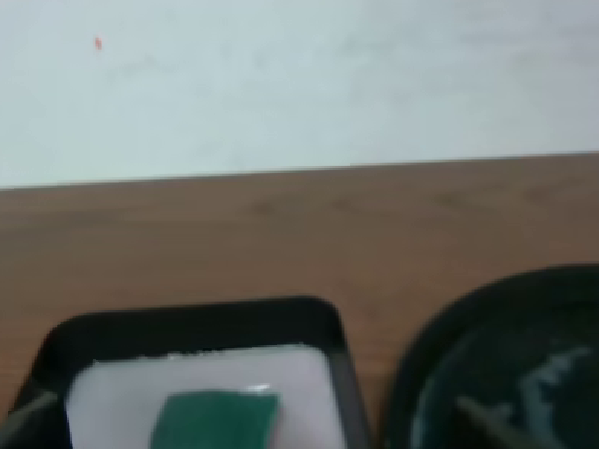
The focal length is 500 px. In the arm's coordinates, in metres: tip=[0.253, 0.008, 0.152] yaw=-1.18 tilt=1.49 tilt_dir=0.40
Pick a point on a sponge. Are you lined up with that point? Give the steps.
Sponge: at (210, 439)
Where the gripper would land if lowered vertically: below the picture
Error right in the picture ≈ -0.032 m
Error up in the picture ≈ 0.100 m
Picture right, in the arm's axes = (cos(yaw), sin(yaw)) = (cos(-1.18), sin(-1.18)) = (0.381, -0.925)
Picture up, in the arm's axes = (-sin(yaw), cos(yaw)) = (0.925, 0.381)
Move = error right × picture right + error up × picture up = -0.032 × (0.381, -0.925) + 0.100 × (0.925, 0.381) = (0.080, 0.068) m
Goal = tip + move = (0.253, 0.008) + (0.080, 0.068) = (0.333, 0.076) m
Distance to move = √(0.080² + 0.068²) = 0.105 m
Lined up (within 0.02 m)? 0.105 ≥ 0.02, so no
